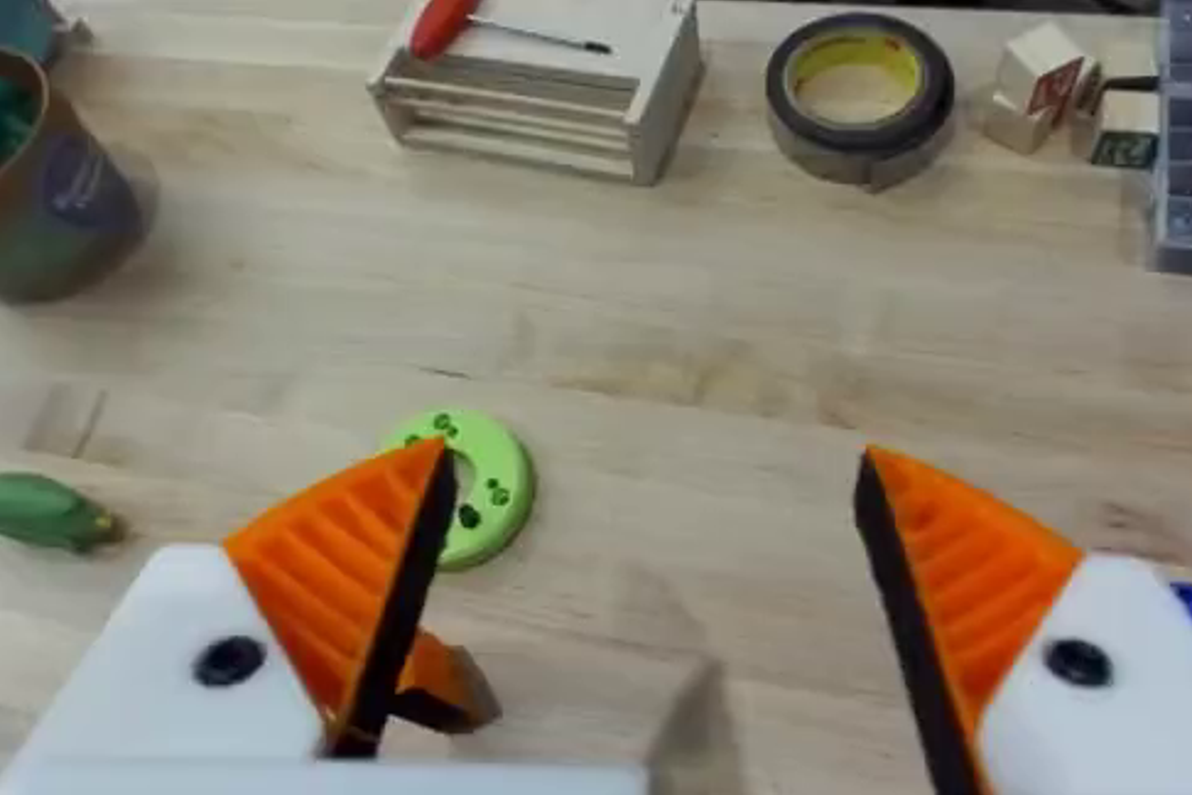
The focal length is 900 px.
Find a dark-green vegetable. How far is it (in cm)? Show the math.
Location: (33, 506)
Edges: (30, 543), (51, 480)
Size in pixels = sqrt((51 - 30)**2 + (543 - 480)**2) = 66 px
Actual size ~ 3.7 cm
Depth = focal length * actual size / size in pixels = 900 * 3.7 / 66 = 50.5 cm
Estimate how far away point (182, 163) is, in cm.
62.9
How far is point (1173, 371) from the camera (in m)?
0.458
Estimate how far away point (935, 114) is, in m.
0.519
